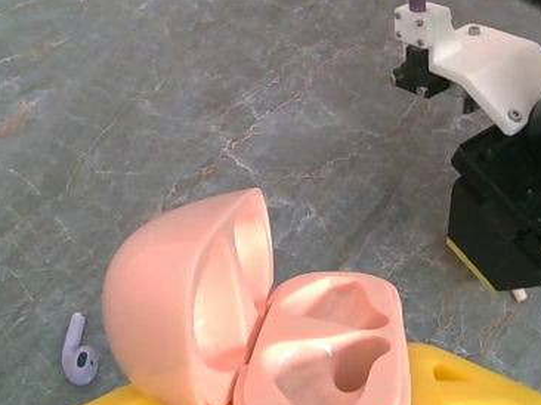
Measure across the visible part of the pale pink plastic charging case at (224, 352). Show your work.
True size ≈ 3.5 cm
Edges: (113, 352), (405, 352)
Size in the image = 405 - 113 = 292 px
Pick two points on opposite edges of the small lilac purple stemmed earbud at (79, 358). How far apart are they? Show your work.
True size ≈ 3.2 cm
Edges: (79, 314), (79, 386)
Size in the image = 386 - 314 = 72 px
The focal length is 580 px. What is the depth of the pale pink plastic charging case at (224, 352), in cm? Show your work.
Depth = focal length · true size / size in the image = 580 · 3.5 / 292 = 7.0 cm
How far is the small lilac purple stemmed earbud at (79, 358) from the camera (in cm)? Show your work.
Depth = focal length · true size / size in the image = 580 · 3.2 / 72 = 25.8 cm
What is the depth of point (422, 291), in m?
0.306
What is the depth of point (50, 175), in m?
0.303
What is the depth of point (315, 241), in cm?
31.1
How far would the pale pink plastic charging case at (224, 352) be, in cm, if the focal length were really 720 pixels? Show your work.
Depth = focal length · true size / size in the image = 720 · 3.5 / 292 = 8.6 cm
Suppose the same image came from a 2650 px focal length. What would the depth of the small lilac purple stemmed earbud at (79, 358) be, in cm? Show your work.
Depth = focal length · true size / size in the image = 2650 · 3.2 / 72 = 117.8 cm
